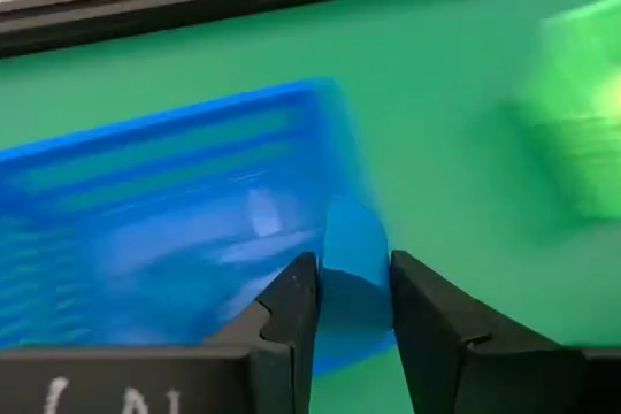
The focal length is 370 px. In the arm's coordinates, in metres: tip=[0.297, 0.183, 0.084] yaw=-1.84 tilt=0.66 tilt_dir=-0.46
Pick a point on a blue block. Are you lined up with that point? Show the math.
Blue block: at (355, 267)
Going straight down, the gripper lands at: (351, 275)
Gap right in the image ~ -0.004 m
Gap up in the image ~ -0.001 m
Image right, in the arm's axes = (cos(yaw), sin(yaw)) = (cos(-1.84), sin(-1.84)) = (-0.266, -0.964)
Image up, in the arm's axes = (-sin(yaw), cos(yaw)) = (0.964, -0.266)
Move = gap right * image right + gap up * image up = -0.004 * (-0.266, -0.964) + (-0.001) * (0.964, -0.266) = (0.000, 0.004) m
Goal = tip + move = (0.297, 0.183) + (0.000, 0.004) = (0.297, 0.187) m
Length of the move = sqrt(0.000**2 + 0.004**2) = 0.004 m
Lined up (within 0.02 m)? 0.004 < 0.02, so yes
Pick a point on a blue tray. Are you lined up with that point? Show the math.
Blue tray: at (143, 219)
Going straight down, the gripper lands at: (351, 275)
Gap right in the image ~ -0.088 m
Gap up in the image ~ 0.038 m
Image right, in the arm's axes = (cos(yaw), sin(yaw)) = (cos(-1.84), sin(-1.84)) = (-0.266, -0.964)
Image up, in the arm's axes = (-sin(yaw), cos(yaw)) = (0.964, -0.266)
Move = gap right * image right + gap up * image up = -0.088 * (-0.266, -0.964) + 0.038 * (0.964, -0.266) = (0.060, 0.075) m
Goal = tip + move = (0.297, 0.183) + (0.060, 0.075) = (0.357, 0.258) m
Length of the move = sqrt(0.060**2 + 0.075**2) = 0.096 m
Lined up (within 0.02 m)? 0.096 >= 0.02, so no
